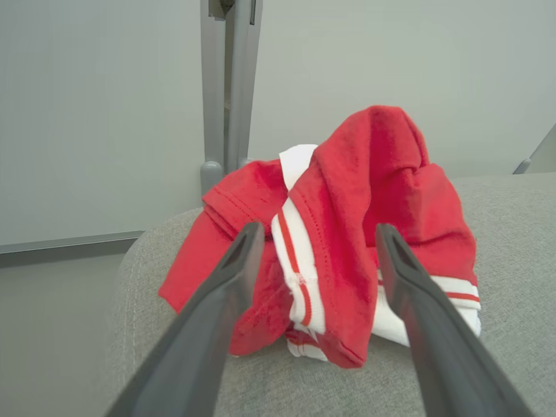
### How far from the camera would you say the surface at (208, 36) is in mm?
445 mm

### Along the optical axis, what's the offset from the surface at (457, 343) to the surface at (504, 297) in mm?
150 mm

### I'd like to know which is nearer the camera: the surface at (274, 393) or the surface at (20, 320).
The surface at (274, 393)

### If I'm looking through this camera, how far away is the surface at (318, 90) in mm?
538 mm

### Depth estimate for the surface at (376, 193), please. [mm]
155 mm

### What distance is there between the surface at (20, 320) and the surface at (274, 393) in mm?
606 mm

